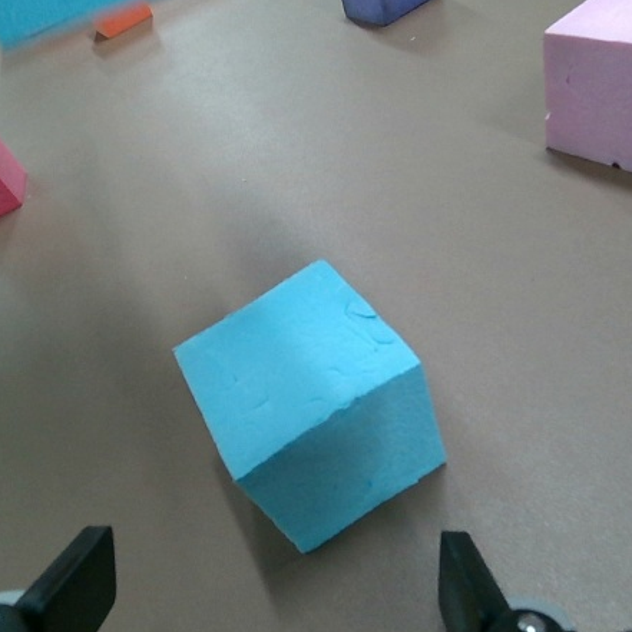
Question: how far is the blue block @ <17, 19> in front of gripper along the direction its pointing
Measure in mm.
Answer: 90 millimeters forward.

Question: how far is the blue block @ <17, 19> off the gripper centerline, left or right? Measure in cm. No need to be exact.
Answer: My estimate is 11 centimeters to the left.

